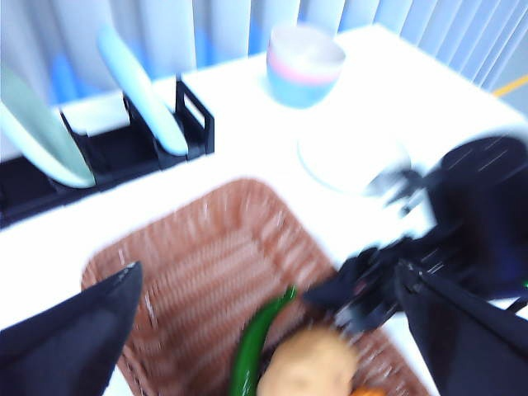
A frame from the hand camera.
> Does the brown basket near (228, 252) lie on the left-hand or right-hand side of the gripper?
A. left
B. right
A
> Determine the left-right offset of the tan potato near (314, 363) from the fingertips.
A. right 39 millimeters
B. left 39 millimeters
A
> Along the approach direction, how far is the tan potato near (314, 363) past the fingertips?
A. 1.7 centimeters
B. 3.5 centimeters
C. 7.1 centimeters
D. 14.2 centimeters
D
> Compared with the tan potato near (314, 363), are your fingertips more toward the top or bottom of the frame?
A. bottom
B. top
B
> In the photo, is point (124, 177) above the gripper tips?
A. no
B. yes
B
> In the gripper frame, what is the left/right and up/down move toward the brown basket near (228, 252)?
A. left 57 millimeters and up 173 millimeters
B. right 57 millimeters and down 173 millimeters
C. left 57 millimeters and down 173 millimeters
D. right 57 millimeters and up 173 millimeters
C
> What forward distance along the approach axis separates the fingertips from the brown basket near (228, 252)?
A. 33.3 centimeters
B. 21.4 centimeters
A
